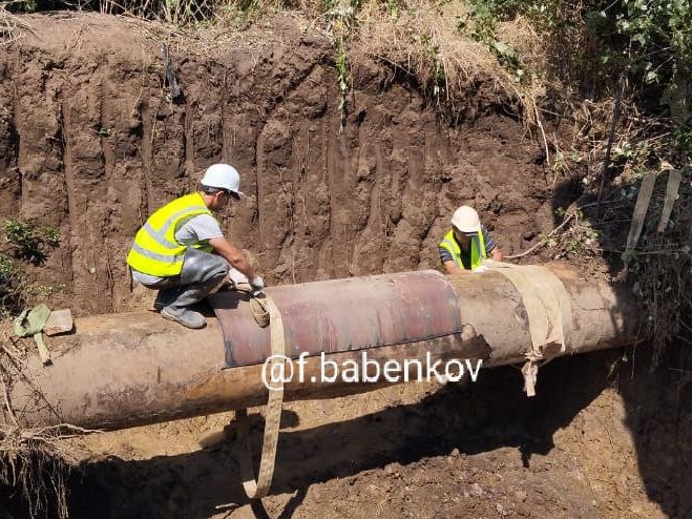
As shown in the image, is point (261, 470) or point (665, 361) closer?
point (261, 470)

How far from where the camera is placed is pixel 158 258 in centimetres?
460

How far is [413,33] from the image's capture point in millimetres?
7027

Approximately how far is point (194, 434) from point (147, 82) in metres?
2.97

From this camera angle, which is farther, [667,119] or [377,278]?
[667,119]

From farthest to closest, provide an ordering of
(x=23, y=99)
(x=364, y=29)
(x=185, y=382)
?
(x=364, y=29), (x=23, y=99), (x=185, y=382)

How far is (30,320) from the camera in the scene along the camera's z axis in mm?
4465

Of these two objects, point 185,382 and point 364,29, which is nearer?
point 185,382

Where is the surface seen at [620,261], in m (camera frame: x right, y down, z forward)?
(2.23, 0.01, 6.07)

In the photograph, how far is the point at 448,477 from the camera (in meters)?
6.13

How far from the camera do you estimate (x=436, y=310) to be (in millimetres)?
5227

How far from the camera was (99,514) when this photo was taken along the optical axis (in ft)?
18.1

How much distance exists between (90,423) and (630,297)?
13.4 feet

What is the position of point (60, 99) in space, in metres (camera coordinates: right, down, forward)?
(-2.24, -1.26, 5.90)

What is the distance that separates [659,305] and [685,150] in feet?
5.31

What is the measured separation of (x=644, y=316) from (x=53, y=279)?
15.6 feet

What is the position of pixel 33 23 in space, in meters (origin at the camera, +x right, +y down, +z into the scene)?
(-2.50, -1.89, 6.01)

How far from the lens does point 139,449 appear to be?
617cm

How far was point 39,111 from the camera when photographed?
5.82 m

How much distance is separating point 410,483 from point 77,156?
12.3ft

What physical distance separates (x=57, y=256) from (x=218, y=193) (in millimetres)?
2090

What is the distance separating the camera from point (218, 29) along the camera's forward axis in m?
6.78

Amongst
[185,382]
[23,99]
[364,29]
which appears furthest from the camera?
[364,29]
